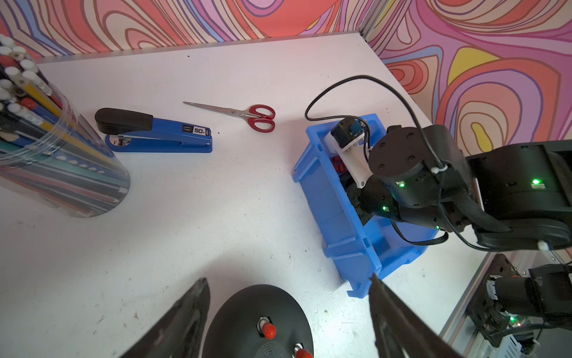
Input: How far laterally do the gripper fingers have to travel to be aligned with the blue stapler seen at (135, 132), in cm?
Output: left: 22.0
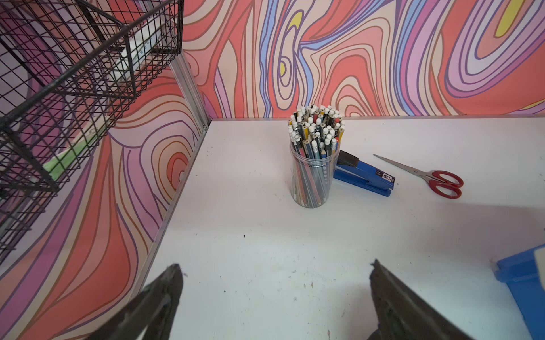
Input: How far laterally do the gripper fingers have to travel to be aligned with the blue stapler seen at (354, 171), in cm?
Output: right: 17.3
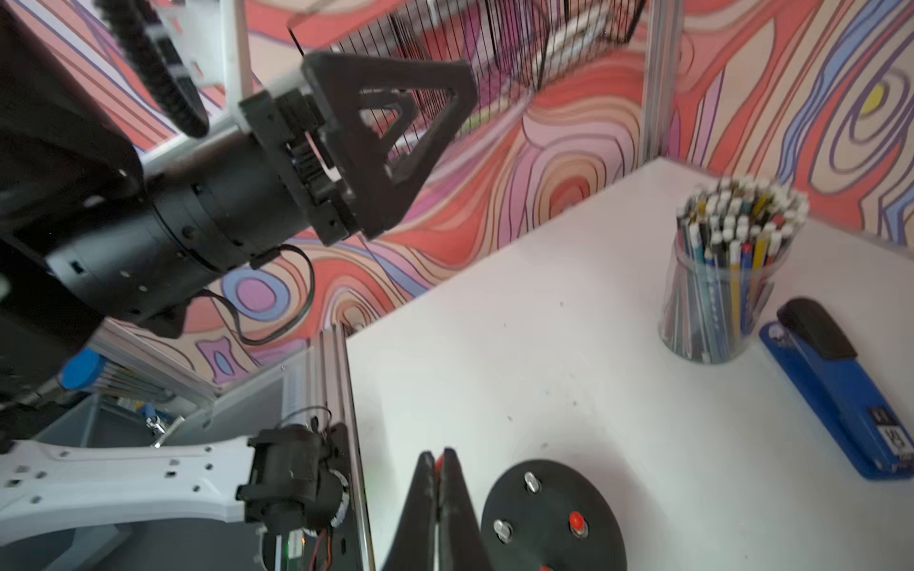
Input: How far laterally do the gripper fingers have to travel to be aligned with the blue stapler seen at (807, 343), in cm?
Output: right: 36.6
